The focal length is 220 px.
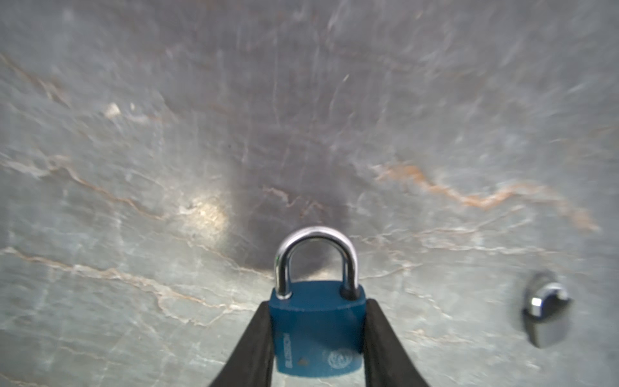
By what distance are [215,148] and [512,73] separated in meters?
0.147

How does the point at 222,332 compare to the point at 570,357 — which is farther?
the point at 570,357

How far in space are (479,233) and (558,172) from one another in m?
0.059

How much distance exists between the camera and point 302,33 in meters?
0.087

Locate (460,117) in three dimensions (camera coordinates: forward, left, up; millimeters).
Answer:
(110, -74, 35)

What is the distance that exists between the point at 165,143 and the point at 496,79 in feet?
0.513

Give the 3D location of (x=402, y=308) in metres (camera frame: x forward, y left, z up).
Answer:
(0.139, -0.057, -0.070)

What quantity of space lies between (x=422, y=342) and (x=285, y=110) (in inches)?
6.66

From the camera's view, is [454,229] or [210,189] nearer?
[210,189]

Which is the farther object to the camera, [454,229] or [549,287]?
[549,287]

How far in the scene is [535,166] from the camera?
127 millimetres

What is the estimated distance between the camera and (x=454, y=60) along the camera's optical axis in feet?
0.332

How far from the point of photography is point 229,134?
9.3 centimetres

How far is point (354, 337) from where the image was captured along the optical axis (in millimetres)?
84

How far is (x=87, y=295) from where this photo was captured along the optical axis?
10.1cm

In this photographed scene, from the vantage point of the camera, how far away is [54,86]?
0.256 feet

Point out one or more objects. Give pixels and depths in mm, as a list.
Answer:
- grey marbled desk (134, 168): 90 mm
- silver shackle (351, 266): 82 mm

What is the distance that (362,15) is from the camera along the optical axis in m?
0.089
